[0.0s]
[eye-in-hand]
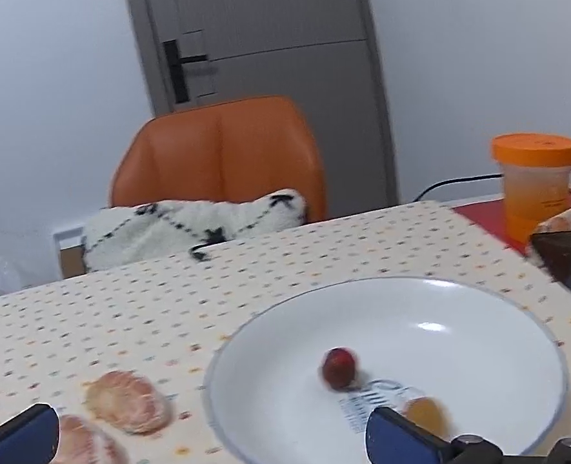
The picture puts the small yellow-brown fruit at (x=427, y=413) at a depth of 22.8 cm.
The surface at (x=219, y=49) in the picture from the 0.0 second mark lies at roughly 167.8 cm from the camera.
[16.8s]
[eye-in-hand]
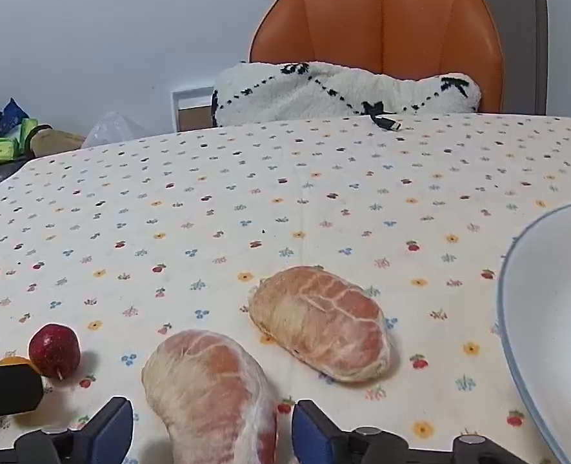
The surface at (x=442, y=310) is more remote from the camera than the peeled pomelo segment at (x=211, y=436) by 7.9 cm.
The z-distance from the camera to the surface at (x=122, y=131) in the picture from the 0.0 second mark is 169.4 cm.
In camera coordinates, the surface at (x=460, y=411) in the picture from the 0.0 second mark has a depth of 25.3 cm.
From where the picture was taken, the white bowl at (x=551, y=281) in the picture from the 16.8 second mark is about 18.4 cm away.
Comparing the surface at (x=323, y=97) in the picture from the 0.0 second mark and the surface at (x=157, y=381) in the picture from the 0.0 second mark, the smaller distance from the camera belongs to the surface at (x=157, y=381) in the picture from the 0.0 second mark.
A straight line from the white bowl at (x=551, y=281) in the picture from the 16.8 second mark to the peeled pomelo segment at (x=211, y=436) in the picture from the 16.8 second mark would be 15.2 cm long.
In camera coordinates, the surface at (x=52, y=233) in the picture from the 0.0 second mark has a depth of 172.4 cm.
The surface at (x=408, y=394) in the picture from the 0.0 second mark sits 27.7 cm from the camera.
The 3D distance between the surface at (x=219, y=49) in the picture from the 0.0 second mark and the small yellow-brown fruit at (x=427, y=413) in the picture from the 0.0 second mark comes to 166.7 cm.
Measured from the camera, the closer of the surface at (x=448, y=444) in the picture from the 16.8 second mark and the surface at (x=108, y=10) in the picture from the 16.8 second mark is the surface at (x=448, y=444) in the picture from the 16.8 second mark.
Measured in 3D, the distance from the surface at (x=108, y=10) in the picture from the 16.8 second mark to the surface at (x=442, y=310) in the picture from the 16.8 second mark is 170.3 cm.
